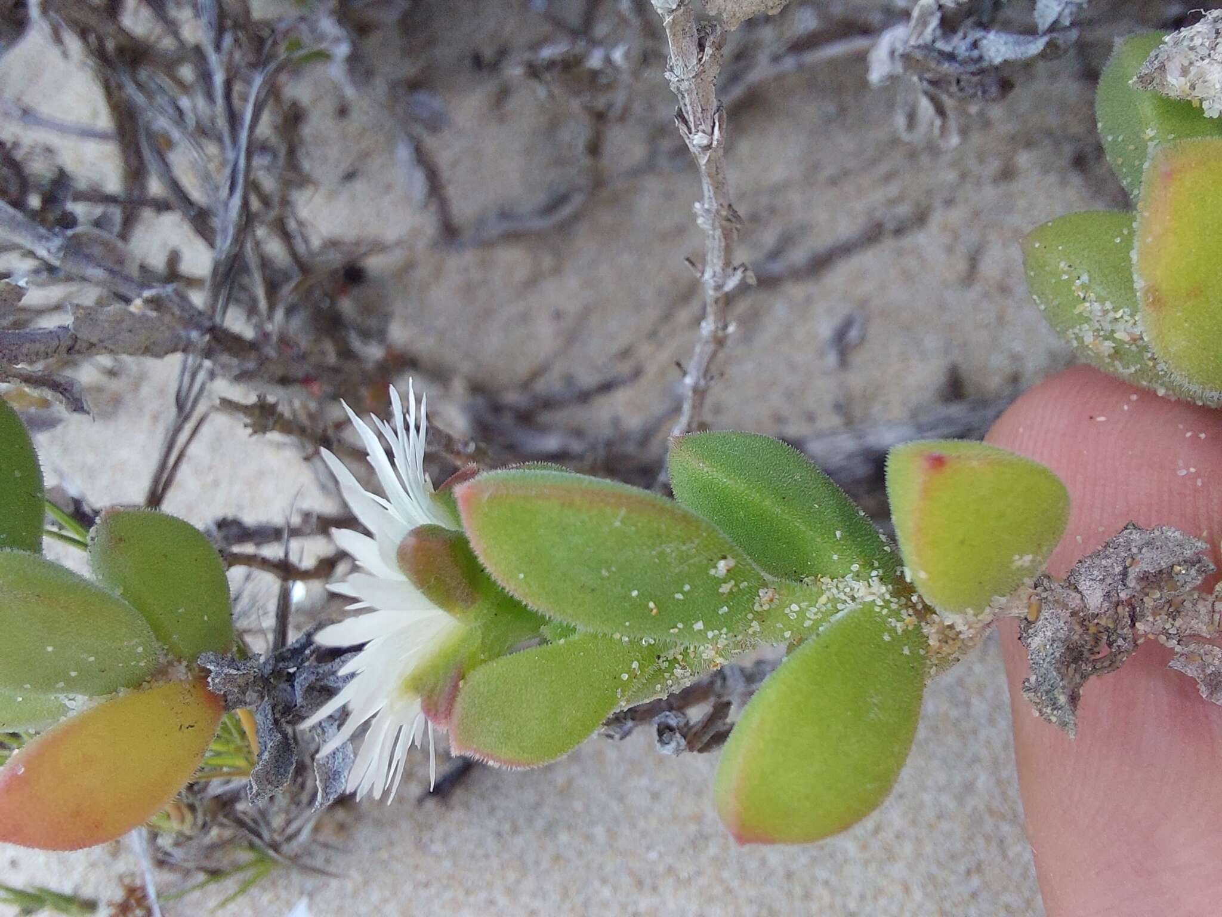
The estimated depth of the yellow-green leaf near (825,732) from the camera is 7.9 centimetres.
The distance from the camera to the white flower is 8.3 centimetres.
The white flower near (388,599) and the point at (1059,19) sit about 7.7 centimetres from each other.
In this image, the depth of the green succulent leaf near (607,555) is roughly 8.1 centimetres.
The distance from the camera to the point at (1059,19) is 11.9 centimetres.
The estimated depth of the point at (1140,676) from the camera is 9.6 centimetres.
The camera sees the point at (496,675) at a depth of 8.4 centimetres.
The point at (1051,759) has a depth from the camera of 10.0 centimetres.
